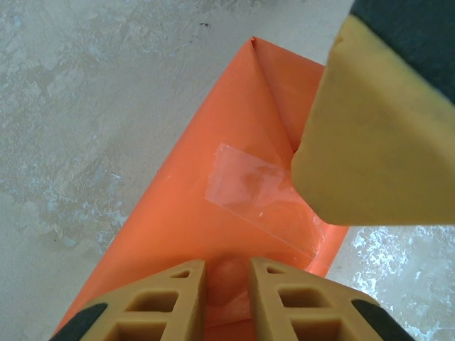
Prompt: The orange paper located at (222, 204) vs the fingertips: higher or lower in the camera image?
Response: higher

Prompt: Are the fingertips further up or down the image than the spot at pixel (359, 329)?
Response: up

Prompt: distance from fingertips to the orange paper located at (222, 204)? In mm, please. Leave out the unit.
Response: 22

